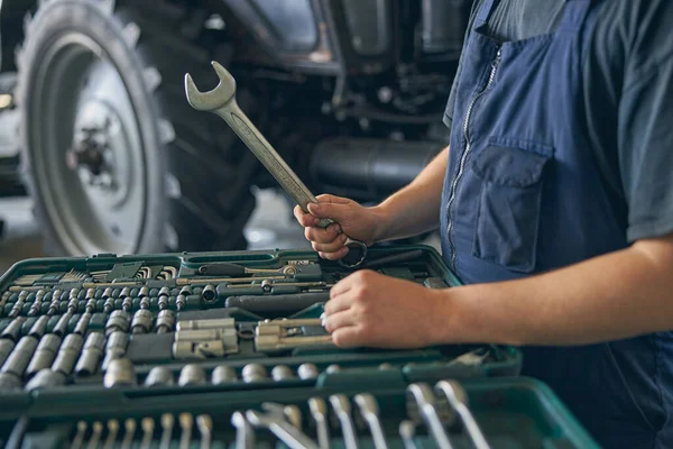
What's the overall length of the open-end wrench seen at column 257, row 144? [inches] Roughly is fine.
It's 13in long.
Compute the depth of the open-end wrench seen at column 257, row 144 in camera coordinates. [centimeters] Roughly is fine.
Close to 137cm.
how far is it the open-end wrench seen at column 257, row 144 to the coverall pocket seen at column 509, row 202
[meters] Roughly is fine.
Somewhere around 0.34m.
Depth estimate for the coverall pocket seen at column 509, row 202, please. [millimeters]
Close to 1235mm.
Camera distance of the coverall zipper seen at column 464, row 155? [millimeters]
Around 1327mm.
